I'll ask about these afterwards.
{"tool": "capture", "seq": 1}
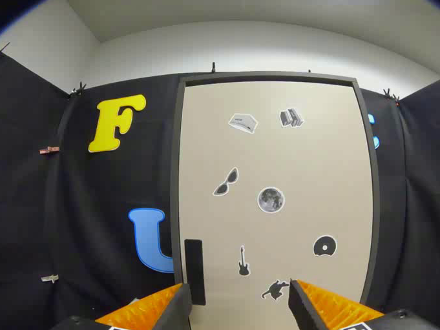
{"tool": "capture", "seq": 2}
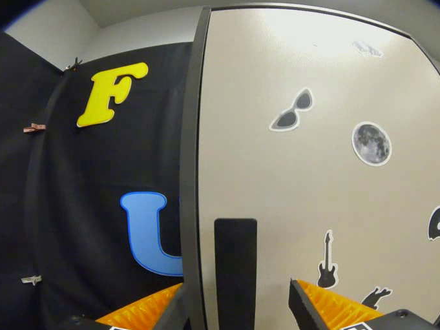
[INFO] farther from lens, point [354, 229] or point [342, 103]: Point [342, 103]
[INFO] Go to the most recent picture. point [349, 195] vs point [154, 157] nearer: Point [349, 195]
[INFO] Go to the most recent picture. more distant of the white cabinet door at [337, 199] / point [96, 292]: Point [96, 292]
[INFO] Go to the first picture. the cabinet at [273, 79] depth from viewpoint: 390 millimeters
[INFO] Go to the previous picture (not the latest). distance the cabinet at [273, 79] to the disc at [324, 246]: 373 millimeters
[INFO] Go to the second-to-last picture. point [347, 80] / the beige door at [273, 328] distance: 596 millimeters
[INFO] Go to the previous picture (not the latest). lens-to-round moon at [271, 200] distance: 334 millimeters
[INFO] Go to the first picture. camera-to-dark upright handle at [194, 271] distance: 324 millimeters
